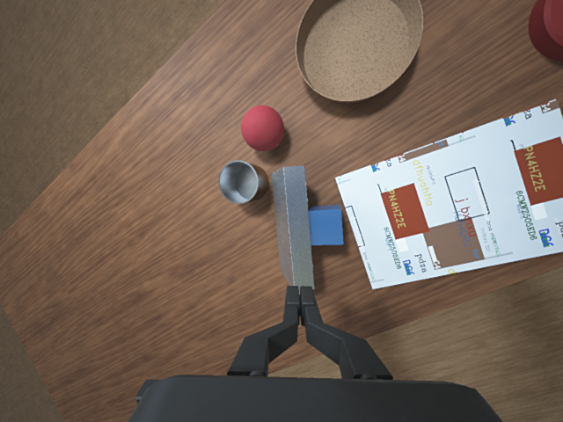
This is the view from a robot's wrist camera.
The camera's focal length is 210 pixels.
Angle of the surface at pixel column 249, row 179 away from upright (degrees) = 90
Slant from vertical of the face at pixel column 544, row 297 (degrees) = 0
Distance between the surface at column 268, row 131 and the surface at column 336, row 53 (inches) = 5.3
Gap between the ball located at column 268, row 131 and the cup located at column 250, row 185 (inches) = 0.8
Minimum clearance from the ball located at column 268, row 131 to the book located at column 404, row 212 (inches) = 3.4
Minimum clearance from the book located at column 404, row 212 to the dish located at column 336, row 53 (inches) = 3.0
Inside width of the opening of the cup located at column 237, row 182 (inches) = 2.1
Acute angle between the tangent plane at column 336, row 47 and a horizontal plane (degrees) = 0
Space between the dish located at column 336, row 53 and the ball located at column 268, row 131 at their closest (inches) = 1.9
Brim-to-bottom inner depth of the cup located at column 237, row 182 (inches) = 1.7
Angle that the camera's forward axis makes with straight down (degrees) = 16
